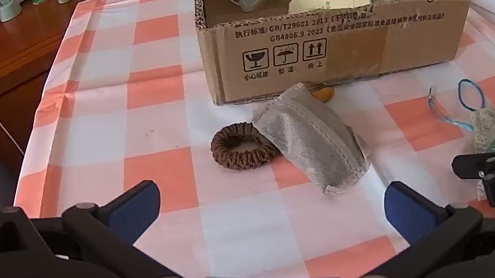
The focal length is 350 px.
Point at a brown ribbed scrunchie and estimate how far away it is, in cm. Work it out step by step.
Position in the image: (236, 148)
Edge pixels: (220, 129), (259, 167)
Span in pixels = sqrt((259 - 220)^2 + (167 - 129)^2) = 54 px
True span ≈ 4.1 cm
Distance from the camera = focal length * true span / span in pixels = 350 * 4.1 / 54 = 26.6 cm
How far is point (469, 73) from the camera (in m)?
0.324
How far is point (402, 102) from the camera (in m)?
0.296
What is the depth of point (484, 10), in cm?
47.5
